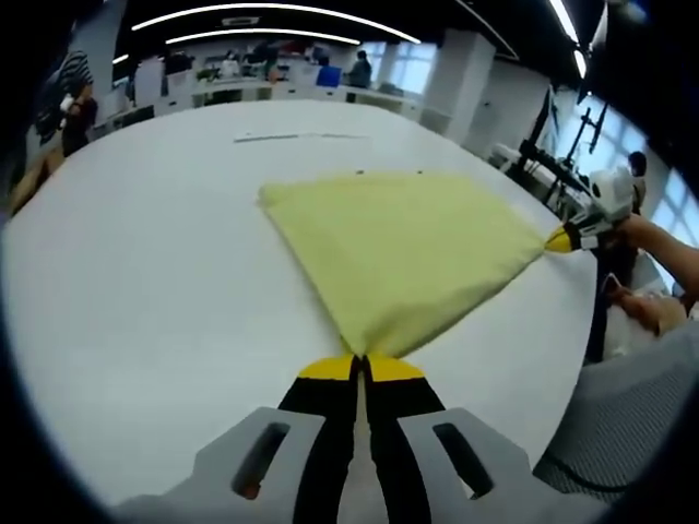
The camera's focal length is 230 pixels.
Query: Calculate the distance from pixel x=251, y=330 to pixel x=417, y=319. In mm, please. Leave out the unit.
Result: 106
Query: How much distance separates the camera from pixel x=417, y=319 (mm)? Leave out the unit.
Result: 147
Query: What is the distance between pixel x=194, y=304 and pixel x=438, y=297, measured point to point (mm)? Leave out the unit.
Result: 173
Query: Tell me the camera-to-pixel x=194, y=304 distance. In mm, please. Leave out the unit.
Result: 125
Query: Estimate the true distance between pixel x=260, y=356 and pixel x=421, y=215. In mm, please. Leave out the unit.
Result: 210
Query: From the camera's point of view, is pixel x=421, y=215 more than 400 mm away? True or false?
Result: False
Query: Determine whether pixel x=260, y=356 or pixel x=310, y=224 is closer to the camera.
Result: pixel x=260, y=356
